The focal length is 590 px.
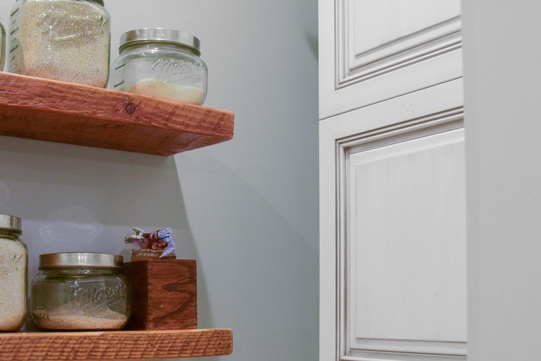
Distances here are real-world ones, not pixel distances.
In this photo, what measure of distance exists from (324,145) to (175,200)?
1.17ft

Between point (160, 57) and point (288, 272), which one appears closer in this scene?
point (160, 57)

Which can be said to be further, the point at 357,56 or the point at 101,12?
the point at 357,56

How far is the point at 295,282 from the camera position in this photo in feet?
5.00

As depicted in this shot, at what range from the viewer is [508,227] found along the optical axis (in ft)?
0.81

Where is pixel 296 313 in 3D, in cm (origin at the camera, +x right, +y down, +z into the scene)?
(7, 34, 151)

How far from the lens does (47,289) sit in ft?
3.28

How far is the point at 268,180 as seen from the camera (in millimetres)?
1510

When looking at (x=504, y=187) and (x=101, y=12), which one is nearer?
(x=504, y=187)

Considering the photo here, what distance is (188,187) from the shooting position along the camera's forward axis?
1.36 meters

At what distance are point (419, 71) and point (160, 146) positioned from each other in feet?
1.75

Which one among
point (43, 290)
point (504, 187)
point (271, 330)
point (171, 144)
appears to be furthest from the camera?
point (271, 330)

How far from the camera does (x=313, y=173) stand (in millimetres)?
1597

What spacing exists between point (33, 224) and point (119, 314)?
0.27 meters

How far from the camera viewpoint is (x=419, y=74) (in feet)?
3.57

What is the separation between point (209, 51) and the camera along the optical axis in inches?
56.8

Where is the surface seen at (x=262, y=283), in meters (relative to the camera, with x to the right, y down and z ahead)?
(-0.02, 0.25, 1.46)

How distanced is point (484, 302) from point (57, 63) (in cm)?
87

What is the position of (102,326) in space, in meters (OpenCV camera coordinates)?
(-0.29, 0.25, 1.00)

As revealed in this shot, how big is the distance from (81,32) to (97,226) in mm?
413

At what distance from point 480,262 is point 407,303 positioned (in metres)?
0.86

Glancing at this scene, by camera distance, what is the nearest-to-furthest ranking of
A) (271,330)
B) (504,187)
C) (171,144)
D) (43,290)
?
(504,187), (43,290), (171,144), (271,330)

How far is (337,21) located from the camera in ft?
4.17
